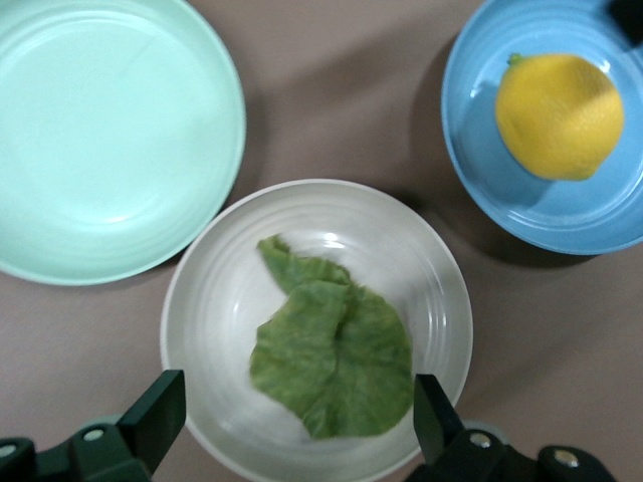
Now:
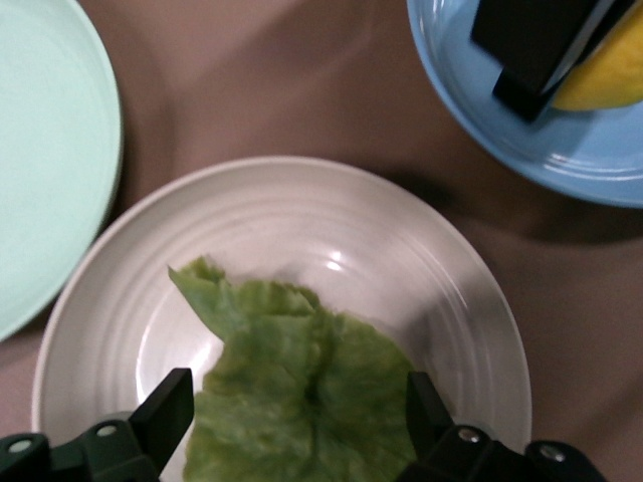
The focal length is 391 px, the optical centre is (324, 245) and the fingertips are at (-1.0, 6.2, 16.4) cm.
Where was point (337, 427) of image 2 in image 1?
[350, 356]
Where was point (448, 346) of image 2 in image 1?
[426, 317]
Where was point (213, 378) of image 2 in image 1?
[279, 316]
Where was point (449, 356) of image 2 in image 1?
[425, 323]
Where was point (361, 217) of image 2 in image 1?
[386, 226]
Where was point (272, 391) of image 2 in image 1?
[316, 329]
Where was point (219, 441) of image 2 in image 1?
[273, 356]
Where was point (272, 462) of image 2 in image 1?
[309, 372]
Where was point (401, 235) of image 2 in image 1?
[410, 243]
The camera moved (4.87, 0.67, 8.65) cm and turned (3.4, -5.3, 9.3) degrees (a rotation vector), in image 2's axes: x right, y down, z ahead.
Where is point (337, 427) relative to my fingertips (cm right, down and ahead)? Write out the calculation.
In image 1: (350, 356)
Lens distortion: small
Corrected for the turn = (350, 356) rotated by (-3.4, 5.3, -9.3) degrees = (408, 374)
Disparity in x = 408 - 337 = 71 px
Pixels from centre = 408 - 324 = 84 px
Depth = (focal length * move right - pixels from centre * move ahead) / disparity = (391 * 4.87 - 84 * 8.65) / 71 = (1904.17 - 726.6) / 71 = 1177.57 / 71 = 16.6 cm
Right of the camera = (x - centre x) * depth / focal length = (337 - 324) * 16.6 / 391 = 0.6 cm
Down from the camera = (y - centre y) * depth / focal length = (427 - 245) * 16.6 / 391 = 7.7 cm
From the fingertips = (right, down, depth) - fingertips = (0.6, 7.7, 16.6) - (-1.0, 6.2, 16.4) = (1.6, 1.5, 0.2) cm
If I closed now, would that point be between the fingertips? maybe
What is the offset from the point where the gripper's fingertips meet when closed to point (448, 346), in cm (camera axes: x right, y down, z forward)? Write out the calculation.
In image 1: (426, 317)
Lens distortion: small
Corrected for the turn = (426, 317) rotated by (-3.4, 5.3, -9.3) degrees = (480, 323)
Disparity in x = 480 - 448 = 32 px
Pixels from centre = 480 - 324 = 156 px
Depth = (focal length * move right - pixels from centre * move ahead) / disparity = (391 * 4.87 - 156 * 8.65) / 32 = (1904.17 - 1349.4) / 32 = 554.77 / 32 = 17.3 cm
Right of the camera = (x - centre x) * depth / focal length = (448 - 324) * 17.3 / 391 = 5.5 cm
Down from the camera = (y - centre y) * depth / focal length = (346 - 245) * 17.3 / 391 = 4.5 cm
From the fingertips = (right, down, depth) - fingertips = (5.5, 4.5, 17.3) - (-1.0, 6.2, 16.4) = (6.5, -1.7, 0.9) cm
If I closed now, would that point be between the fingertips? no
